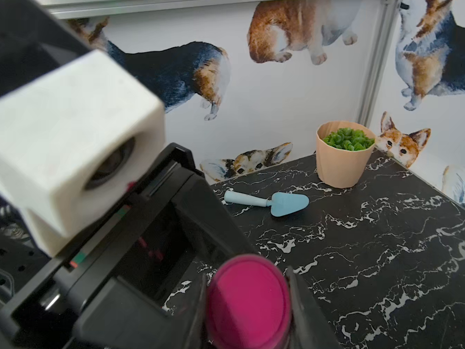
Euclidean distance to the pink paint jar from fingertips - 24 millimeters
